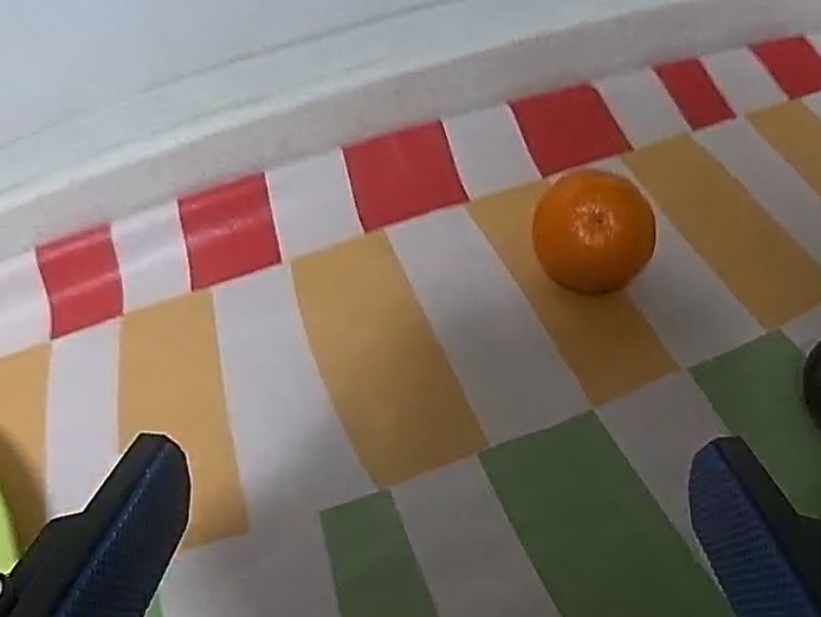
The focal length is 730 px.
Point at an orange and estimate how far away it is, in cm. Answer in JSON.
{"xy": [595, 227], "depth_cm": 22.6}
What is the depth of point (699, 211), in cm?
26.6
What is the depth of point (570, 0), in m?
0.309
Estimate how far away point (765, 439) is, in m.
0.190
